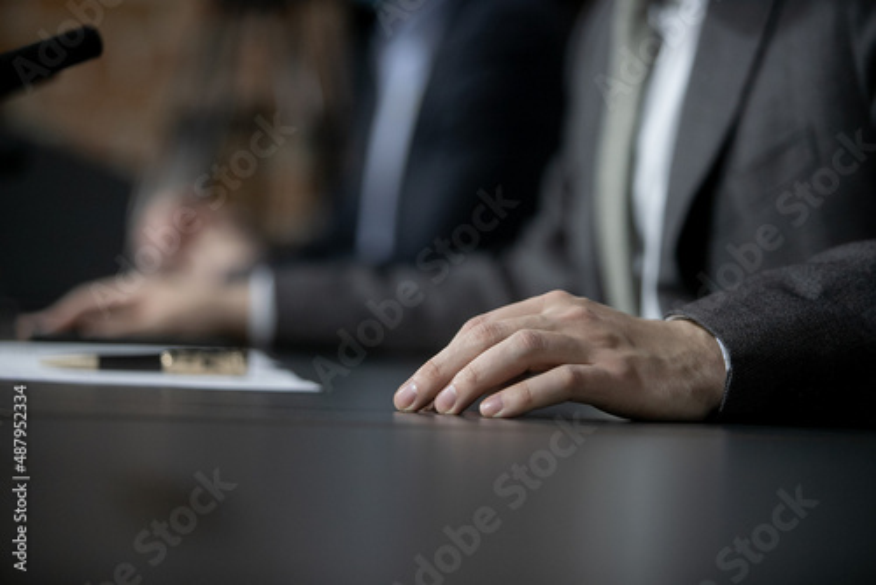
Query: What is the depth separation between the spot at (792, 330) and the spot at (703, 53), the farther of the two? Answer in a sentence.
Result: Along the viewing axis, the spot at (703, 53) lies beyond the spot at (792, 330) by 0.419 m.
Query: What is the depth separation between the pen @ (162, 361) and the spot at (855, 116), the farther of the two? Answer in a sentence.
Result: Along the viewing axis, the spot at (855, 116) lies beyond the pen @ (162, 361) by 0.237 m.
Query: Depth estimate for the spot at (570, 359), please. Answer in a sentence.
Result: The camera sees the spot at (570, 359) at a depth of 0.814 m.
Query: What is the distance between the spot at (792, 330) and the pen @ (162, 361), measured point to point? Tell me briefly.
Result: Straight-line distance, the spot at (792, 330) to the pen @ (162, 361): 0.390 m.
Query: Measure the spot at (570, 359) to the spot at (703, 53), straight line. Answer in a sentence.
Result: From the spot at (570, 359) to the spot at (703, 53) it is 0.529 m.
